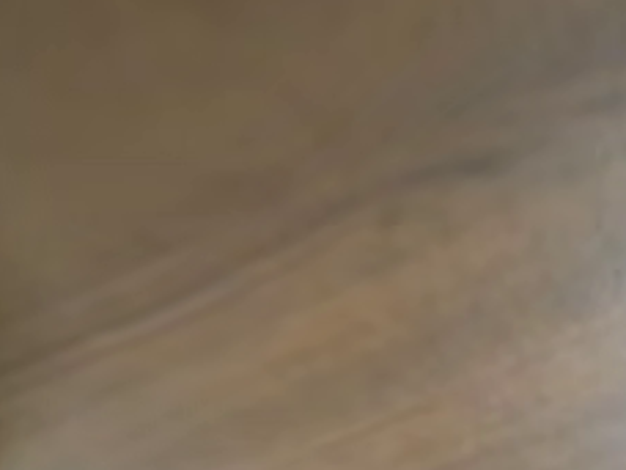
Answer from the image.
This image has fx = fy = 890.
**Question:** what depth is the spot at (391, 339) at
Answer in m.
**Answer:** 0.369 meters

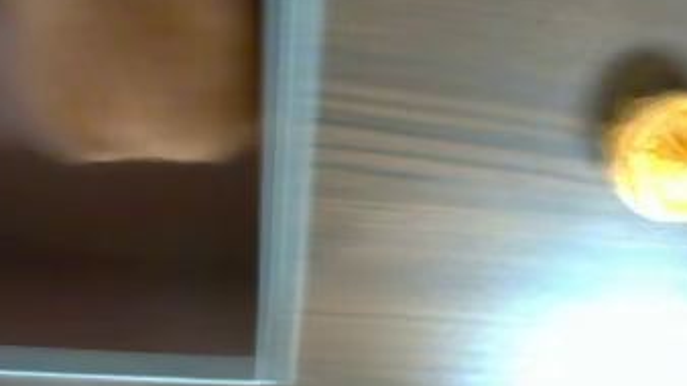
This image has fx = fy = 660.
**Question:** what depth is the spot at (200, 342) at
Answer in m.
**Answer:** 0.228 meters

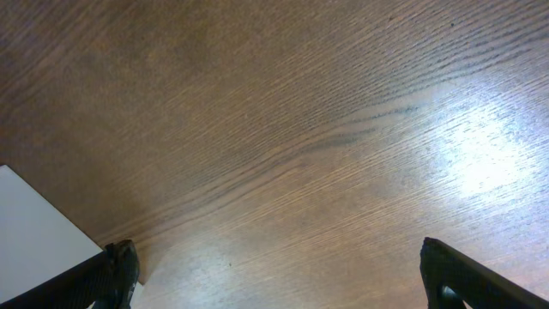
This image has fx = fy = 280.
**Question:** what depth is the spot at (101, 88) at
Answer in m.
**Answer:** 0.223 meters

